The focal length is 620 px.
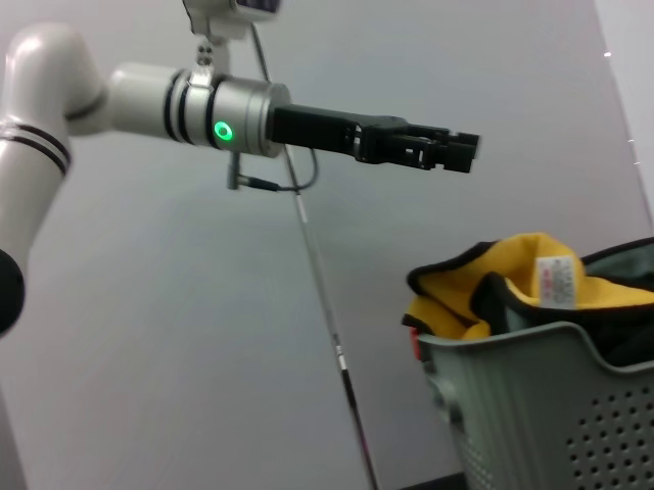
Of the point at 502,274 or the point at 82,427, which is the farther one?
the point at 82,427

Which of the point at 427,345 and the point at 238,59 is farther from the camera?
the point at 238,59

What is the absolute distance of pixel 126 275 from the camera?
2.238ft

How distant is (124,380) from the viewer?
2.206 ft

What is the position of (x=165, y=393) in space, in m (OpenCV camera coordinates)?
(-0.182, 0.158, 0.673)

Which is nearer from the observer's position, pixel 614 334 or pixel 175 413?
pixel 614 334

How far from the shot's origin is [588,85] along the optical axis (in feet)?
2.407

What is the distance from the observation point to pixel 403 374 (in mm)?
694

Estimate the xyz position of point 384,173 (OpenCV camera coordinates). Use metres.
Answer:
(0.058, -0.086, 0.708)

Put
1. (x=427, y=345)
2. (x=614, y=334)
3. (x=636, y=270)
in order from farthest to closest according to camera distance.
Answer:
(x=636, y=270) → (x=427, y=345) → (x=614, y=334)

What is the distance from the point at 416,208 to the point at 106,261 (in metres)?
0.350

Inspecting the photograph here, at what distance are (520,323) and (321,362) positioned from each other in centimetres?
30.4

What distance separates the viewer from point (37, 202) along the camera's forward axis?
0.437 m

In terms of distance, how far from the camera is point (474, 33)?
727mm

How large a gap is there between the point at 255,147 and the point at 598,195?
43.3 cm

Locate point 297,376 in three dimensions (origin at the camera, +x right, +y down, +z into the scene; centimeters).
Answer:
(-4.0, 14.2, 68.4)

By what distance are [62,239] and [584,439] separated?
55.6cm

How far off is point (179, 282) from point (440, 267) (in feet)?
1.044

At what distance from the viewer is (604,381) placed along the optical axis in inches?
15.06

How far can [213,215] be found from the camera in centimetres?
69.0

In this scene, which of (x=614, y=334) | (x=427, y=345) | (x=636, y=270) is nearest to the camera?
(x=614, y=334)

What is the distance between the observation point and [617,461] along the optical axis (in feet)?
1.277

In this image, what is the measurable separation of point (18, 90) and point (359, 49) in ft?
1.261
